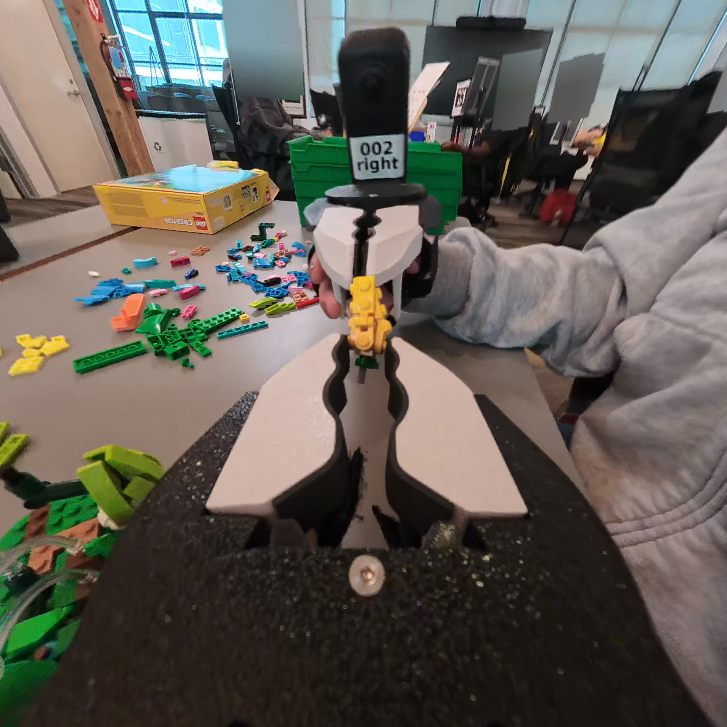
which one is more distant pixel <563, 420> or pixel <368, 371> Pixel <563, 420>.
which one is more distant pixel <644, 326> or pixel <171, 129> Pixel <171, 129>.
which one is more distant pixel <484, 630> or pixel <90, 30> Pixel <90, 30>.
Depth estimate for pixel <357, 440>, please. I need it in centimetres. Roughly 20.5 cm.
